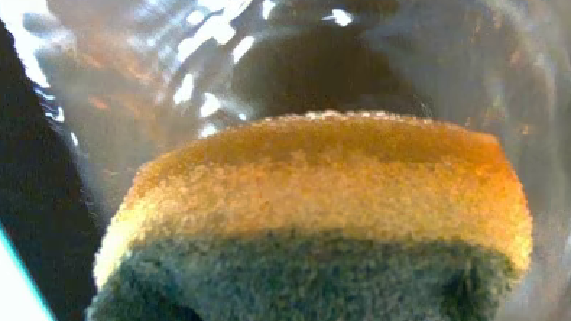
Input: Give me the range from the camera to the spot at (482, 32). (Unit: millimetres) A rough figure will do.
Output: 139 millimetres.
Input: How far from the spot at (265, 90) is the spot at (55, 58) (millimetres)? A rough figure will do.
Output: 65 millimetres.
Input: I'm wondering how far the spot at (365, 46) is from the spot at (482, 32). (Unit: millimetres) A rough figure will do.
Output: 35 millimetres.
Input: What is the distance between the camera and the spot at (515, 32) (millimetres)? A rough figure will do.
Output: 138 millimetres.
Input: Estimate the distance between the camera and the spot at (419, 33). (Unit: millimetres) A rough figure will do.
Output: 141 millimetres.
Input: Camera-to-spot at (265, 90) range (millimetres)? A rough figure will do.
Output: 151 millimetres.
